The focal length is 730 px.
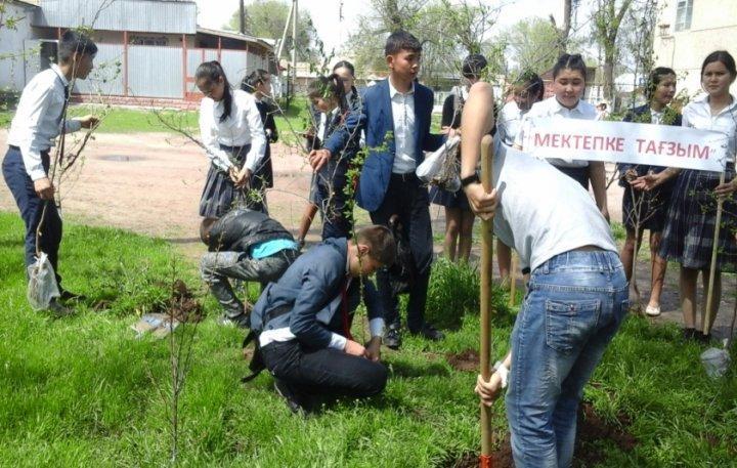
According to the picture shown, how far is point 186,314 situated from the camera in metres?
4.97

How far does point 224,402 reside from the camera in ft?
12.2

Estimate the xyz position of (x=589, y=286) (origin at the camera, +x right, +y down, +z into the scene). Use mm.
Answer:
(739, 175, 2430)

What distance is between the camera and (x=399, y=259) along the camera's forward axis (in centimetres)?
471

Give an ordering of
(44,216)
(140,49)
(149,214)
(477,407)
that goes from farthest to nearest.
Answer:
(140,49), (149,214), (44,216), (477,407)

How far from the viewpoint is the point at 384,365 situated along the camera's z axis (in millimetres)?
4172

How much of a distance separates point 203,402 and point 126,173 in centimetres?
989

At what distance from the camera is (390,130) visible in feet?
15.3

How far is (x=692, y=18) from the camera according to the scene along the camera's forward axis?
83.6ft

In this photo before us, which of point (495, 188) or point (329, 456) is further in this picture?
point (329, 456)

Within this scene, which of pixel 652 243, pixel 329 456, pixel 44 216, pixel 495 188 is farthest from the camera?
pixel 652 243

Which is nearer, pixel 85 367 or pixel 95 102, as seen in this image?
pixel 85 367

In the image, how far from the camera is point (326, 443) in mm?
3295

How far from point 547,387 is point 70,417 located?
2.29 m

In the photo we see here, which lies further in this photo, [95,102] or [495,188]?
[95,102]

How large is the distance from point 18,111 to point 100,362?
1.98 meters

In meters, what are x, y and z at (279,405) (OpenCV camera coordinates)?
(-0.46, 0.89, 3.78)

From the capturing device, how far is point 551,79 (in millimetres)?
5289

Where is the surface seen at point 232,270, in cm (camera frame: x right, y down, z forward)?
(-86, 23, 461)

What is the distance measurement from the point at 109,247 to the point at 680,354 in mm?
4992

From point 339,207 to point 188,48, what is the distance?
99.8ft

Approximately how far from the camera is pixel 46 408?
3.52m

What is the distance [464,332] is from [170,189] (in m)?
7.51
